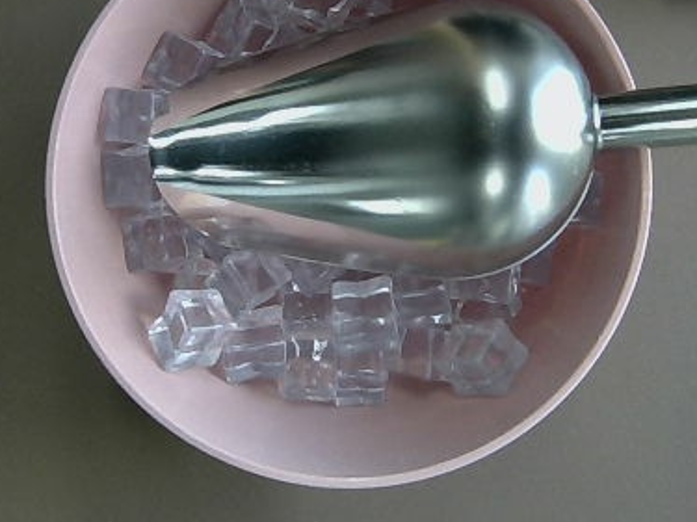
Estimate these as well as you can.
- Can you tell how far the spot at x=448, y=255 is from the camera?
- 28.6 centimetres.
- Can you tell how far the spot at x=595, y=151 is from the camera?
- 27.2 centimetres.
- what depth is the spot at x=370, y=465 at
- 29.6 centimetres.
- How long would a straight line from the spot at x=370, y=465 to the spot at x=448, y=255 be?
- 7.6 centimetres.
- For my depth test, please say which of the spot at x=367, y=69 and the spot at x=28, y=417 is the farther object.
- The spot at x=28, y=417.
